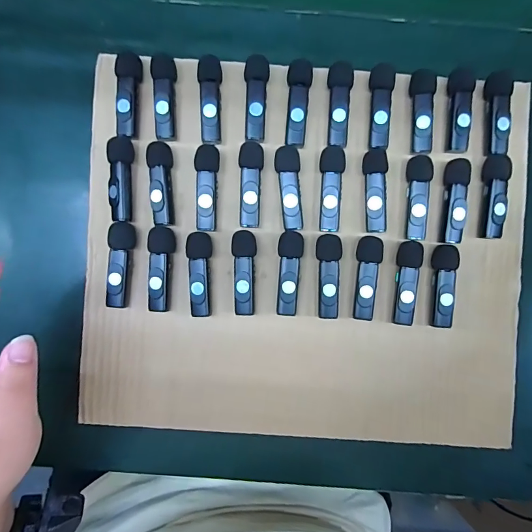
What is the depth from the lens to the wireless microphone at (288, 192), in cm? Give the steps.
Edges: (286, 145), (290, 229)
Actual span across the view ≈ 6.6 cm
Apparent span = √((290 - 286)² + (229 - 145)²) = 84 px
Focal length ≈ 380 px
Distance = focal length × actual span / apparent span = 380 × 6.6 / 84 = 29.9 cm
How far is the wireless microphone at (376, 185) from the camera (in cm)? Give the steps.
Edges: (374, 149), (374, 232)
Actual span across the view ≈ 6.5 cm
Apparent span = 232 - 149 = 83 px
Distance = focal length × actual span / apparent span = 380 × 6.5 / 83 = 29.8 cm
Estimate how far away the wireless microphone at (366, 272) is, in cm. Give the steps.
Edges: (371, 235), (362, 319)
Actual span across the view ≈ 6.6 cm
Apparent span = √((371 - 362)² + (319 - 235)²) = 84 px
Distance = focal length × actual span / apparent span = 380 × 6.6 / 84 = 29.9 cm
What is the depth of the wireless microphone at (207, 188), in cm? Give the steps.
Edges: (207, 144), (207, 231)
Actual span across the view ≈ 6.7 cm
Apparent span = 231 - 144 = 87 px
Distance = focal length × actual span / apparent span = 380 × 6.7 / 87 = 29.3 cm
